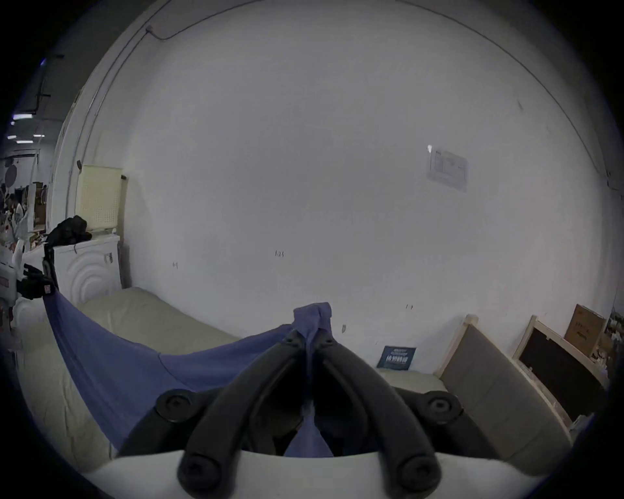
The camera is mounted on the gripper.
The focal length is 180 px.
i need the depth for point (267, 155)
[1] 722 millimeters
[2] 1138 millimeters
1
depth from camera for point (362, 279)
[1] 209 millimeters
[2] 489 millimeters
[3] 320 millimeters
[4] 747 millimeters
4
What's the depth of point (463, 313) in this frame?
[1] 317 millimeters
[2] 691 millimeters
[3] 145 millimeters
2
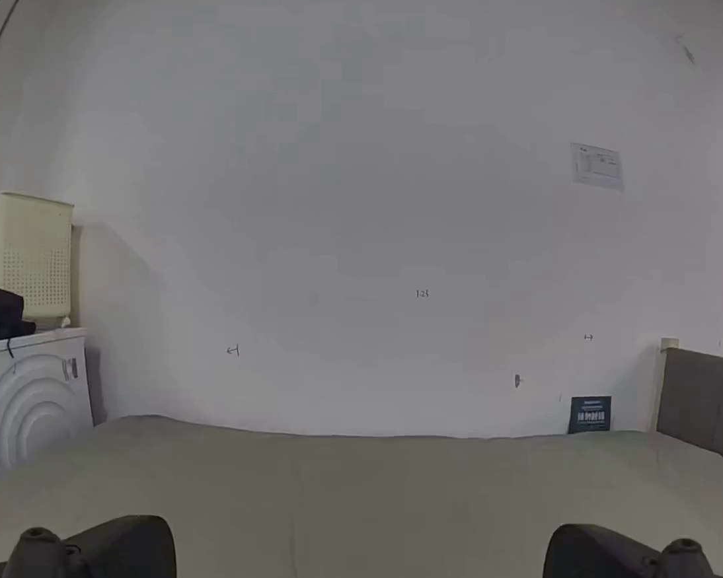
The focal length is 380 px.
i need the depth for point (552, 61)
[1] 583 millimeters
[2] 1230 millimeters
2
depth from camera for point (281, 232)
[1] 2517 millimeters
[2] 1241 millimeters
2
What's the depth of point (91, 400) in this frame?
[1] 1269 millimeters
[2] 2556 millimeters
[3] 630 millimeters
1
